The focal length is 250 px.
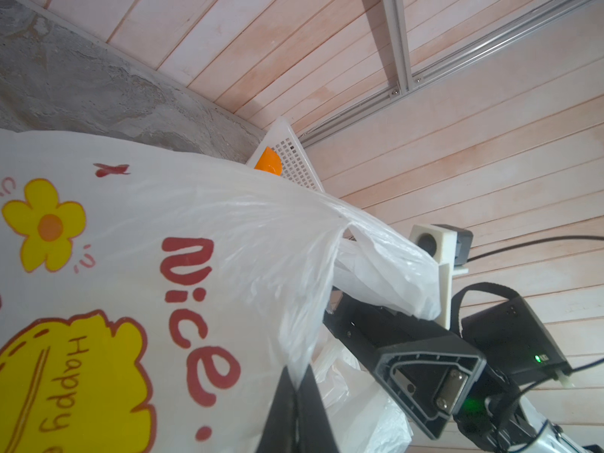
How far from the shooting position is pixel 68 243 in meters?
0.148

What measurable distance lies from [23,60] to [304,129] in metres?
0.627

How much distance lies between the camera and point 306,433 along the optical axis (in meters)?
0.062

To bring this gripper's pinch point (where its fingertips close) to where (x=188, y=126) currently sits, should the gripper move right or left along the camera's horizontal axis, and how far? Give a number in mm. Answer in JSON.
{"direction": "left", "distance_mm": 202}

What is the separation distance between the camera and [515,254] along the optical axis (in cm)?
63.4

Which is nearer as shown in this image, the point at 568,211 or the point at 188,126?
the point at 188,126

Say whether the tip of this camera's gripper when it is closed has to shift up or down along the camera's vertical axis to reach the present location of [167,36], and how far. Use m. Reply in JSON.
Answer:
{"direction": "up", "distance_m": 0.334}

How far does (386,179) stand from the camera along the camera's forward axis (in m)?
0.754

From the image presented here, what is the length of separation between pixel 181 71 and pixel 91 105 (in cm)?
20.1

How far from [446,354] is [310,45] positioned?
1.812 feet

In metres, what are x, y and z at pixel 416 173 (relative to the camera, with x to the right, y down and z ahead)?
(0.323, -0.139, 0.721)

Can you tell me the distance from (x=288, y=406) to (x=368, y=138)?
2.575 feet

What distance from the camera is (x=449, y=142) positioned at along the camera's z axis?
0.685 metres

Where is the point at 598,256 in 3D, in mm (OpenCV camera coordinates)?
(666, 62, 571)

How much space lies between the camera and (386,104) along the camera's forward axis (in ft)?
2.395

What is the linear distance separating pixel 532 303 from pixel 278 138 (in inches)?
28.35

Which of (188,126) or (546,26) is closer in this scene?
(188,126)

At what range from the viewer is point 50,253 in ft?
0.479

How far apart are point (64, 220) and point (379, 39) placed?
0.631m

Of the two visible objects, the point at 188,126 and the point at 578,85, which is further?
the point at 578,85

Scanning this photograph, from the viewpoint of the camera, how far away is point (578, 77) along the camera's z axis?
1.895 ft

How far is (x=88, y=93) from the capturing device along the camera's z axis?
31.9 centimetres

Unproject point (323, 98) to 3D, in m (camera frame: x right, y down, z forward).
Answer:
(0.057, -0.322, 0.689)

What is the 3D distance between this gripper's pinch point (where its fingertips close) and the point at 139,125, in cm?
40.7

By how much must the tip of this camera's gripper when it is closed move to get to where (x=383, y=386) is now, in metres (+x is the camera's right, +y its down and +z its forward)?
(0.053, 0.044, 0.067)
